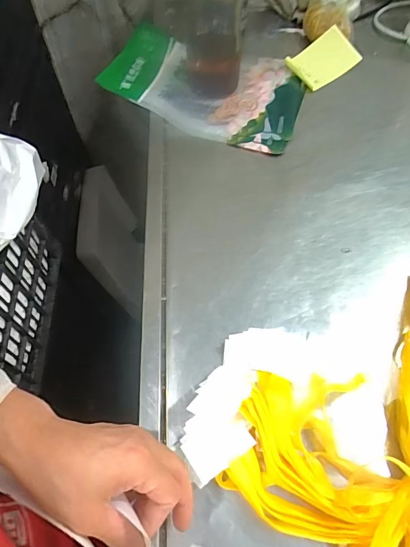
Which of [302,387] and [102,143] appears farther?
[102,143]

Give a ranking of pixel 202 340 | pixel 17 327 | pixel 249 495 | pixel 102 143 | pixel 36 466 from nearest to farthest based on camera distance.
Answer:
1. pixel 36 466
2. pixel 249 495
3. pixel 202 340
4. pixel 17 327
5. pixel 102 143

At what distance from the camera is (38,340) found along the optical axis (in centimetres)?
64.7

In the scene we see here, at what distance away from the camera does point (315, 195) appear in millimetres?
533

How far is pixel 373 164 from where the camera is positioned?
56.3cm

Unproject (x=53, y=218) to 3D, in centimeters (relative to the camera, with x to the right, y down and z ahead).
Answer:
(-31.4, -11.3, 82.5)

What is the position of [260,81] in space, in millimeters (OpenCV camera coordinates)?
(90, -312, 648)

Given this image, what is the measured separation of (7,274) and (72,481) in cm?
36.7

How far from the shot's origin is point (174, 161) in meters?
0.574

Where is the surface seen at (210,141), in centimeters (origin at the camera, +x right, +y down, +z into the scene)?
(0.8, -19.4, 58.6)

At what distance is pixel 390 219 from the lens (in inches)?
20.36

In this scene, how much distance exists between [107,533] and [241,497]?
0.437ft

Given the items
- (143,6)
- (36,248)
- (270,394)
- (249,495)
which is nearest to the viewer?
(249,495)

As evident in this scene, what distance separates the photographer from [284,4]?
729 millimetres

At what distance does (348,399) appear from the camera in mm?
404

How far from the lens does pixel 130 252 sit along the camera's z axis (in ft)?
4.032

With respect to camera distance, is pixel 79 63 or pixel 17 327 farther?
pixel 79 63

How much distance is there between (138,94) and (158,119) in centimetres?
4.4

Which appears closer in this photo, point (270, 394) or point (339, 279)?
point (270, 394)

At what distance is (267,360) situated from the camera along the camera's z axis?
0.411 m

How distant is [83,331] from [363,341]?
2.058ft

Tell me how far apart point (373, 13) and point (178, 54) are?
0.379m

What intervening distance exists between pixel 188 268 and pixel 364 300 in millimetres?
208
